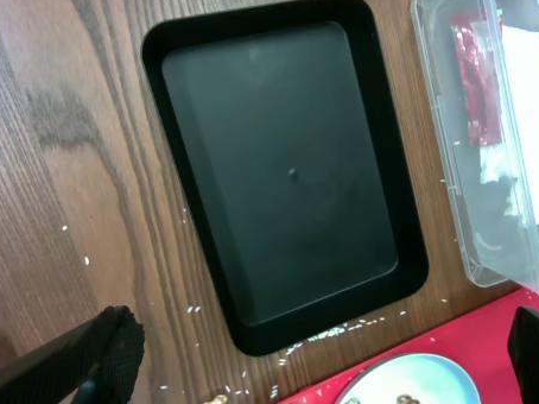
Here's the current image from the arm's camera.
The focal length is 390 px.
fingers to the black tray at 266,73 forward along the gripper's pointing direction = 0.281 metres
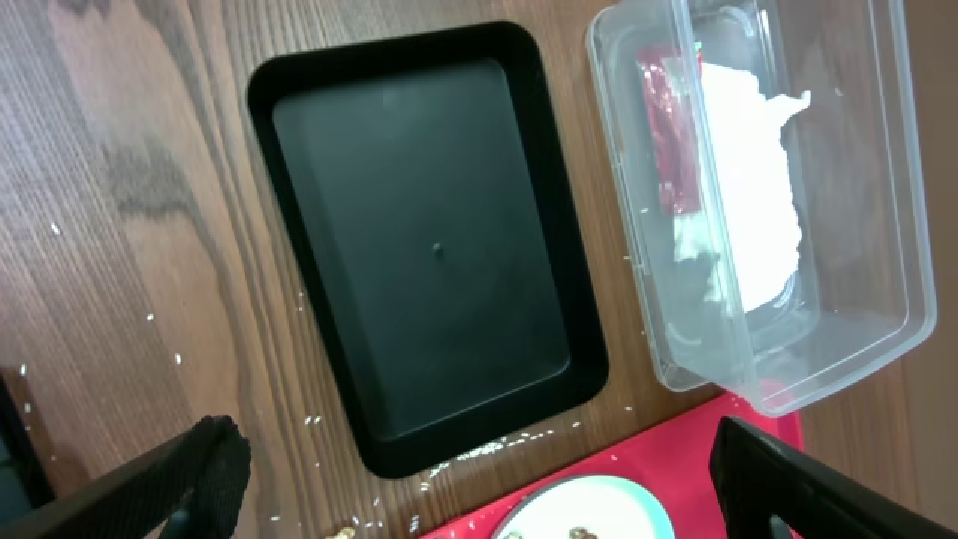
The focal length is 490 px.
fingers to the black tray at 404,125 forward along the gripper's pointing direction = 0.280 metres
